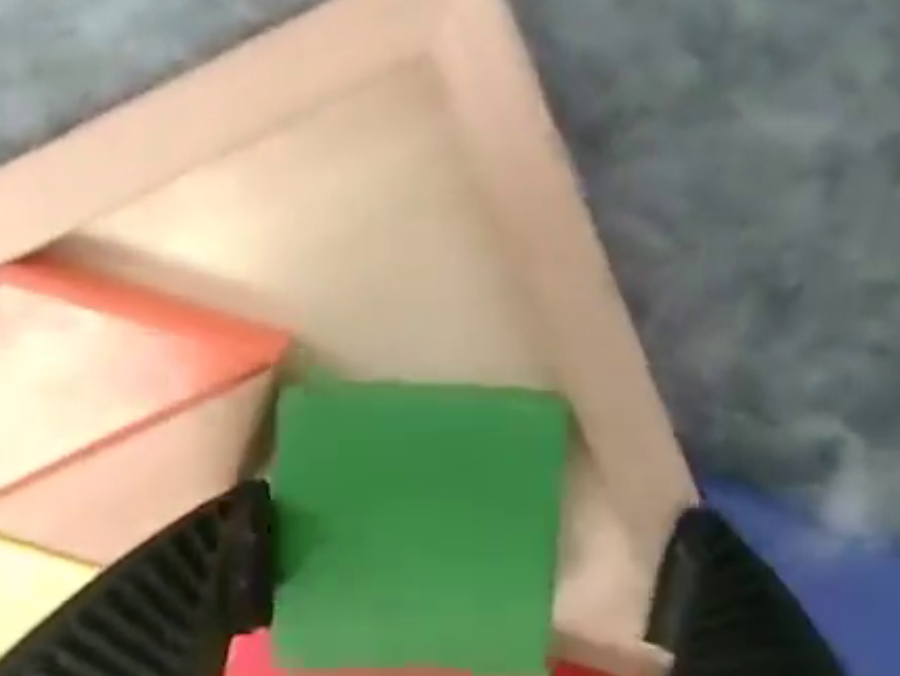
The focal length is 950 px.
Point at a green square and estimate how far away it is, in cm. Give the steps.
Location: (418, 492)
Opposite edges: (410, 669), (422, 385)
Size in the image = sqrt((422 - 410)^2 + (669 - 385)^2) = 284 px
Physical size ≈ 4.1 cm
Depth = focal length * physical size / size in the image = 950 * 4.1 / 284 = 13.7 cm
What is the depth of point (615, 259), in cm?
12.6
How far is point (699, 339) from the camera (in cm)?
13.0
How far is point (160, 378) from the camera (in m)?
0.129
